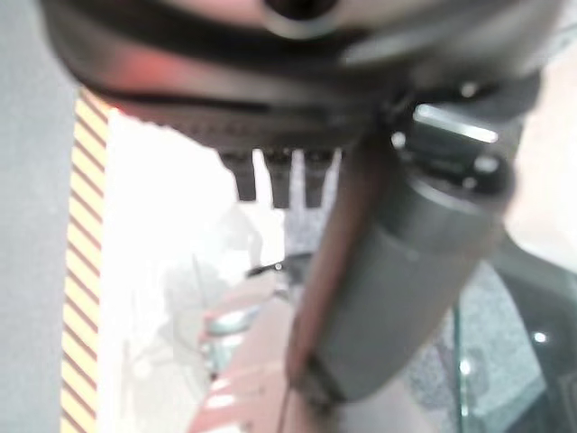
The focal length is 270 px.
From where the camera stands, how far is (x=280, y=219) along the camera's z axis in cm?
61.6

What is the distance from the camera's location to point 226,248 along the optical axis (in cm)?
60.3

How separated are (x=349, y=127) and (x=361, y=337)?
0.053 m

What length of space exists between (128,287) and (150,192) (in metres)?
0.210

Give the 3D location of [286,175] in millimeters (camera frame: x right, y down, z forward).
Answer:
(-9, -31, 160)

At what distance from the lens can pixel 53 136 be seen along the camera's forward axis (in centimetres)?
58.1

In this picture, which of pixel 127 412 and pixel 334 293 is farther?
pixel 127 412

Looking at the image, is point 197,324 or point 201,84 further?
point 197,324

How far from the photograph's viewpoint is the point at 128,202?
59.3 cm

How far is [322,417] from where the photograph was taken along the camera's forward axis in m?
0.090

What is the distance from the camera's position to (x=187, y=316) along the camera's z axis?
588mm

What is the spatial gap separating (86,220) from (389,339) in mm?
705

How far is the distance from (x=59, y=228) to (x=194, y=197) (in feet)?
0.934

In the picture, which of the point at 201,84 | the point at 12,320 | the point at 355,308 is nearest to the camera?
the point at 201,84

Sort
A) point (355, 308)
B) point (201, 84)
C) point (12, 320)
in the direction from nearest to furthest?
point (201, 84) < point (355, 308) < point (12, 320)

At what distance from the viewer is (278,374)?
126mm

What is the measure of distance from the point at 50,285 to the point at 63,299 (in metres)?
0.041

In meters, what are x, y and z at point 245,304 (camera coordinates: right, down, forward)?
(-0.056, 0.077, 0.271)

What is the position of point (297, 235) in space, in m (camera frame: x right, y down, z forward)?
(-0.010, 0.018, 0.616)

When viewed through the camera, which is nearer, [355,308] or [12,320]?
[355,308]

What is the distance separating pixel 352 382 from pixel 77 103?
31.09 inches

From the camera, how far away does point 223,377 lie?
0.142m

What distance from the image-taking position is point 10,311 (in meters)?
0.554
